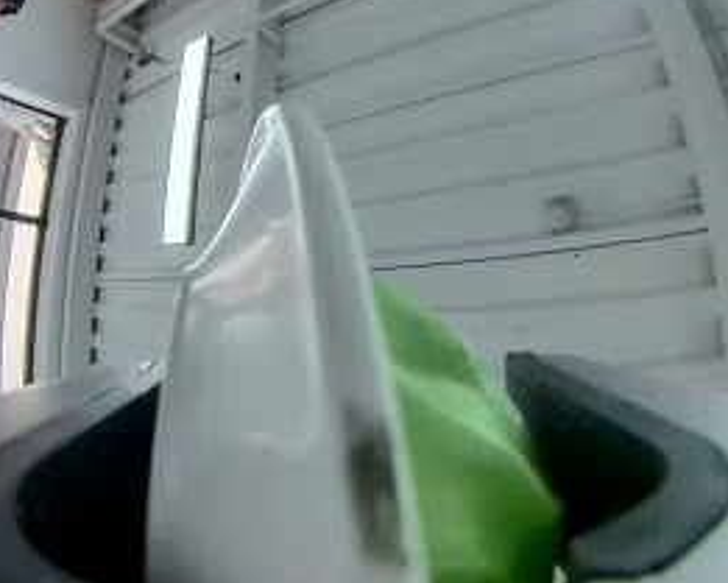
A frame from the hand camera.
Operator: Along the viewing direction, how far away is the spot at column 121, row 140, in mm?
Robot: 2892
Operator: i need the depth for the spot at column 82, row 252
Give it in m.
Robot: 2.839
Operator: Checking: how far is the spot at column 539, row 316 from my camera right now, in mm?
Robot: 1502
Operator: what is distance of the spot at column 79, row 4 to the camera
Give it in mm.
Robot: 2561
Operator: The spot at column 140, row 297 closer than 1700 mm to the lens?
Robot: No
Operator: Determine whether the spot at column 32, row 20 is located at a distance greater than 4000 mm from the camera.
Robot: No
